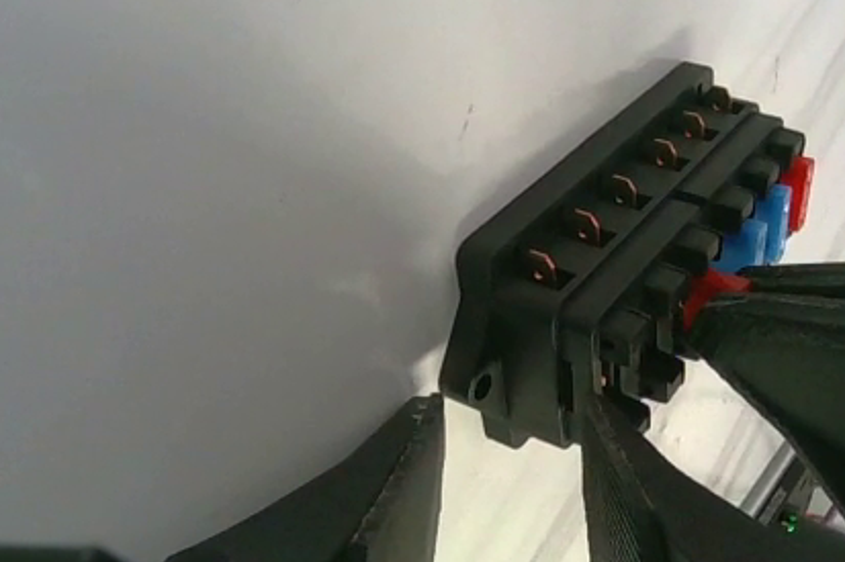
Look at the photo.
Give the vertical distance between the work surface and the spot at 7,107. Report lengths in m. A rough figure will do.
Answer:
0.00 m
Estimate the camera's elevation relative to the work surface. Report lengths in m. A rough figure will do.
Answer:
0.08 m
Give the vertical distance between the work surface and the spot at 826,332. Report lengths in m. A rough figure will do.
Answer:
0.06 m
